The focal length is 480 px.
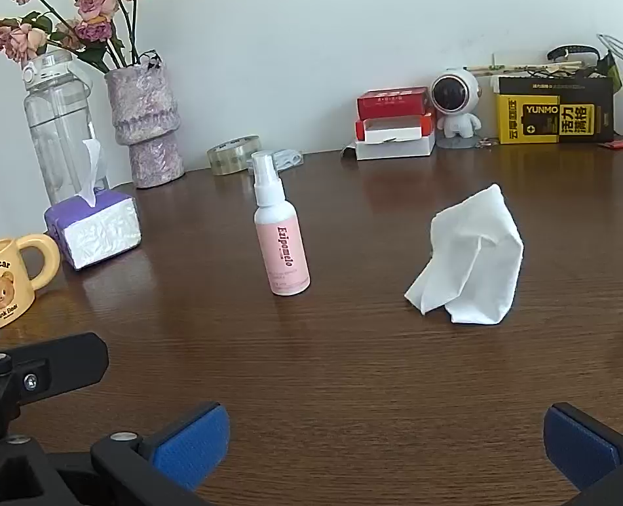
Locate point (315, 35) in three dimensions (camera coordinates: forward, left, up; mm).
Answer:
(796, 3, 382)

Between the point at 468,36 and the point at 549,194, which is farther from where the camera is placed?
the point at 468,36

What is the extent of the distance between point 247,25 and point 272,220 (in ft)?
1.971

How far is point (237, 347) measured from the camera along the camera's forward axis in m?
0.341

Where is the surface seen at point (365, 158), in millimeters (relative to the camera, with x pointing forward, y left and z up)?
(750, -83, 148)

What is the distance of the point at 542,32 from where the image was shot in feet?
2.254

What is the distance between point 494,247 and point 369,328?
0.102m

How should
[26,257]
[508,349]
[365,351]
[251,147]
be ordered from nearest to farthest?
1. [508,349]
2. [365,351]
3. [26,257]
4. [251,147]

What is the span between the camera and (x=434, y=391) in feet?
0.851

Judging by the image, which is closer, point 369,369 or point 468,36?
point 369,369

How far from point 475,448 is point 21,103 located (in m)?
1.237

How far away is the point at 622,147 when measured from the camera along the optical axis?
2.078 feet

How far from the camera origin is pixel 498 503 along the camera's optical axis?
0.182m

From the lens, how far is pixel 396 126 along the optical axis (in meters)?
0.720

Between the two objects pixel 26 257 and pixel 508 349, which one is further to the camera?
pixel 26 257

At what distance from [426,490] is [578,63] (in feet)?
2.377

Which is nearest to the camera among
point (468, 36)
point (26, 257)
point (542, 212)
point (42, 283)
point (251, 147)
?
point (542, 212)

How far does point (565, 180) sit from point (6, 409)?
0.596 metres

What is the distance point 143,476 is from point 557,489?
18.6 centimetres

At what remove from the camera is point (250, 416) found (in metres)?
0.271

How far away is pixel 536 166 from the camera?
1.990 ft

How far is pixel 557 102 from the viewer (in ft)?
2.183

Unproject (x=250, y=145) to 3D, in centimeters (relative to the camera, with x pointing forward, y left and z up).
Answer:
(84.4, 11.0, 18.8)
